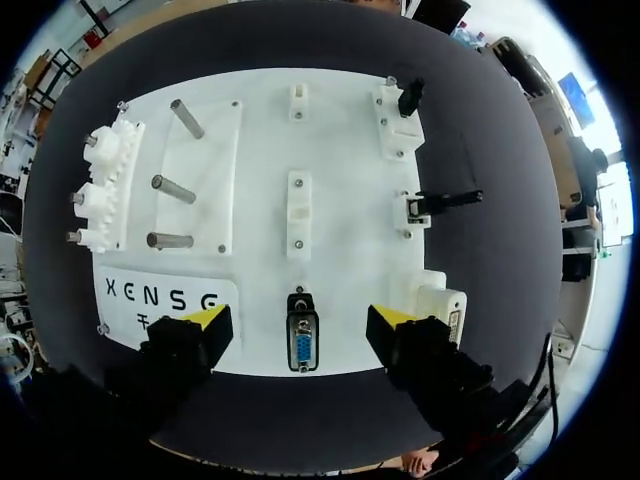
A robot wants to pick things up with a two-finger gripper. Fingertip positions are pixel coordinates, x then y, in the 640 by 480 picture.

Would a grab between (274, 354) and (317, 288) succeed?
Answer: Yes

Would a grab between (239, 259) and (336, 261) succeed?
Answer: No

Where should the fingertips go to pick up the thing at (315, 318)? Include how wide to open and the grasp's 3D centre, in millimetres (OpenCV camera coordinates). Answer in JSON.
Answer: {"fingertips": [[269, 326], [332, 325]], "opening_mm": 38, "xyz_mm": [-4, 55, 118]}

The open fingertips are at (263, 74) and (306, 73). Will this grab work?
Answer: No

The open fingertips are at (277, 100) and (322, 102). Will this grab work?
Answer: Yes

